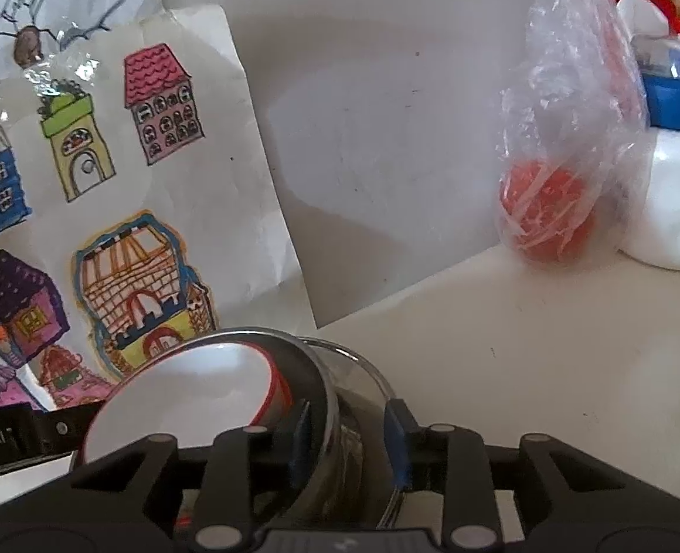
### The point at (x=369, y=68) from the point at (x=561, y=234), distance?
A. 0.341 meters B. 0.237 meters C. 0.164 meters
C

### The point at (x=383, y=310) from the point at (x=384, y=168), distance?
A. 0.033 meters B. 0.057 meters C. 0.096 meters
C

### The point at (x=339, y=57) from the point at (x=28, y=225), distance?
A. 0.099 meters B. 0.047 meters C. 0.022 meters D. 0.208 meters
D

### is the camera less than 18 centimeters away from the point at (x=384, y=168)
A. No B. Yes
A

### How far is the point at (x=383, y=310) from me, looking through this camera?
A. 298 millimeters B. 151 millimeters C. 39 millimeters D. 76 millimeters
A

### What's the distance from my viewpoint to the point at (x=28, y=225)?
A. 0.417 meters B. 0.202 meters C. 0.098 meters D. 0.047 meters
B

